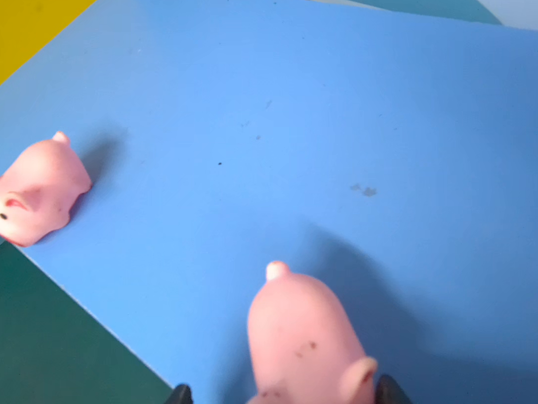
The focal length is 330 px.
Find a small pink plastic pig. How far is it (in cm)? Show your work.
Pixel: (314, 371)
Opposite edges: (253, 365), (375, 371)
Span in the image = sqrt((375 - 253)^2 + (371 - 365)^2) = 122 px
Real span ≈ 2.9 cm
Distance = focal length * real span / span in the image = 330 * 2.9 / 122 = 7.8 cm
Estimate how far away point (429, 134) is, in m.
0.14
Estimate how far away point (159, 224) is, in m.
0.15
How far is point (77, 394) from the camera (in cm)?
26.6
